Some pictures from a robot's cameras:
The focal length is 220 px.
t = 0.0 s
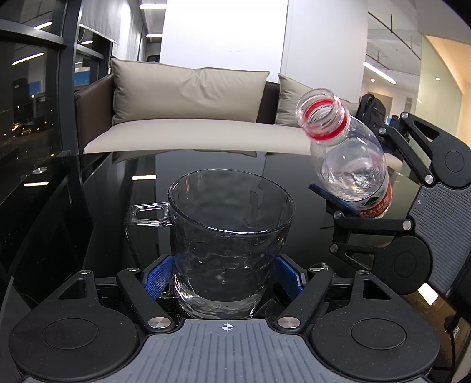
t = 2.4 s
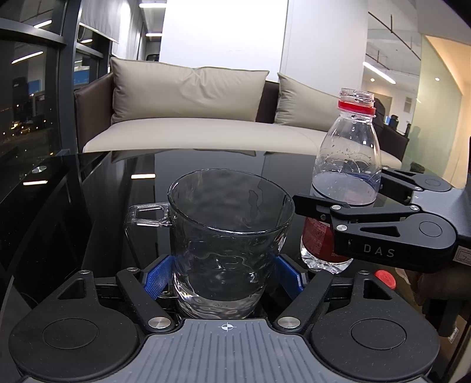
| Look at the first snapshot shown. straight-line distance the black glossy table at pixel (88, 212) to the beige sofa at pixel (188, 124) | 806 mm |
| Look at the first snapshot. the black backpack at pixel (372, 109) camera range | 1241 mm |
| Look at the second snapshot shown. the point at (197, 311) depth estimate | 133 mm |
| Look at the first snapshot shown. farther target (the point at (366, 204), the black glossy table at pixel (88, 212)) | the black glossy table at pixel (88, 212) |
